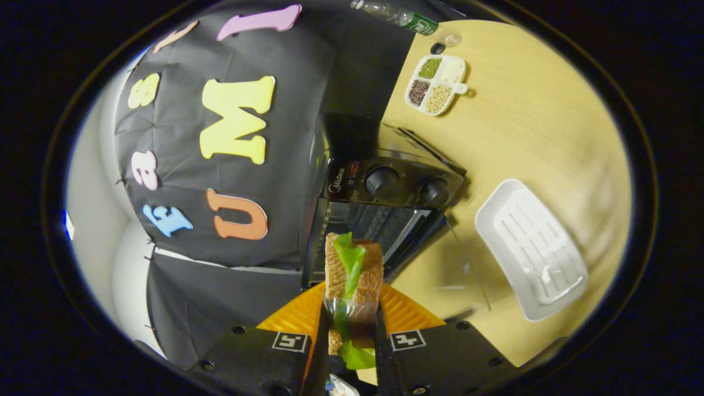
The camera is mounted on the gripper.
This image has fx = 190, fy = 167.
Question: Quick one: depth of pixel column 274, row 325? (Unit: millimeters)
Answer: Pixel column 274, row 325 is at a depth of 67 millimetres.

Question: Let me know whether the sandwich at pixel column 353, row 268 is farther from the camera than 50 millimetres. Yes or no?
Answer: yes

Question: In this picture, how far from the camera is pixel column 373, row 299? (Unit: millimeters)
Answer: The distance from the camera to pixel column 373, row 299 is 92 millimetres.

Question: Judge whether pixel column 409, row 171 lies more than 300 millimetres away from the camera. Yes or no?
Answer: no

